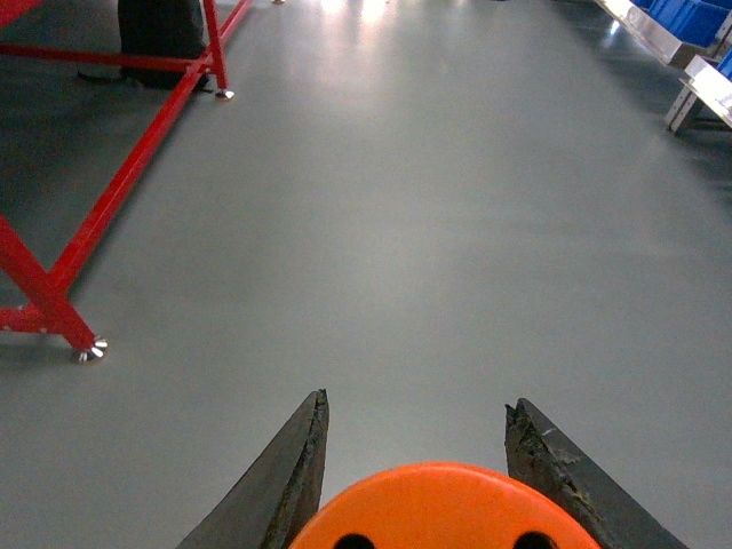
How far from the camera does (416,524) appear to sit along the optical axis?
2.43 inches

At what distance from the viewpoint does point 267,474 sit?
0.244 feet

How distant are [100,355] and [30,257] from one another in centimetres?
33.3

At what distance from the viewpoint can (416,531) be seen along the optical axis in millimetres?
61

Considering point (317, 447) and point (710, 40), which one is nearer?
point (317, 447)

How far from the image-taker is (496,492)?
64 mm

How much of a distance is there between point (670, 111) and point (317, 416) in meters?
2.746

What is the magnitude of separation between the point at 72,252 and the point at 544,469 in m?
1.369

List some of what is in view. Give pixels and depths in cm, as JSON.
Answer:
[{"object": "orange cap", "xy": [446, 508], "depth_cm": 6.3}]

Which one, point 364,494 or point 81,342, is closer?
point 364,494

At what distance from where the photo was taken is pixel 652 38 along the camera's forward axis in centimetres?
218.3

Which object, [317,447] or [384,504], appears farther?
[317,447]

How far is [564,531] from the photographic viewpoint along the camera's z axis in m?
0.061

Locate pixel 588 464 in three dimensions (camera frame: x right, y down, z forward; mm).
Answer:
(38, 32, 80)

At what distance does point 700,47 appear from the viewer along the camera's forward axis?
203.8 centimetres

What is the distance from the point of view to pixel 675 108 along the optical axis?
2.205 metres

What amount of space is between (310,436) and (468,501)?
31 millimetres

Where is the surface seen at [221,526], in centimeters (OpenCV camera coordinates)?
(-2.1, 3.3, 6.3)
